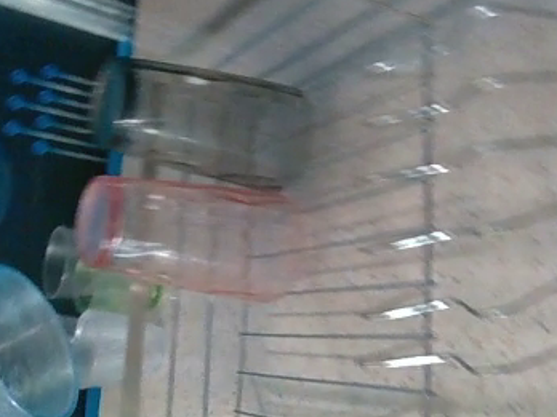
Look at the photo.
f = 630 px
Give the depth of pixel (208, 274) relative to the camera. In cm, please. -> 42.3 centimetres
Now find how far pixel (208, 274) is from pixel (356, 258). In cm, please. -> 10.2 centimetres
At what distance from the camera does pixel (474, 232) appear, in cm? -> 35.9 centimetres
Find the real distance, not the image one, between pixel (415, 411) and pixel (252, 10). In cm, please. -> 41.4 centimetres
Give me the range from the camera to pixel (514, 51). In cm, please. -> 35.8 centimetres
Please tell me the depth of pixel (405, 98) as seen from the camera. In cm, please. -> 42.3 centimetres
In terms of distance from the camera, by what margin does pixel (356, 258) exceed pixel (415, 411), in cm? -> 6.6 centimetres
